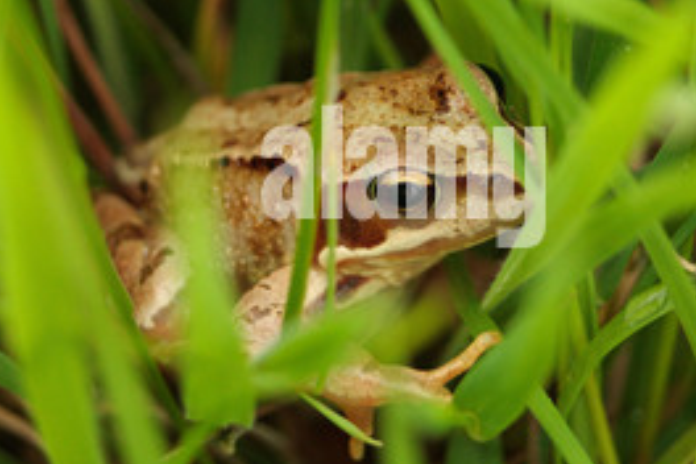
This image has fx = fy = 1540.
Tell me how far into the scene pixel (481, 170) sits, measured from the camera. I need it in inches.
6.4 inches
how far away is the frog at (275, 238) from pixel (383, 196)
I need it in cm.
2.0 centimeters
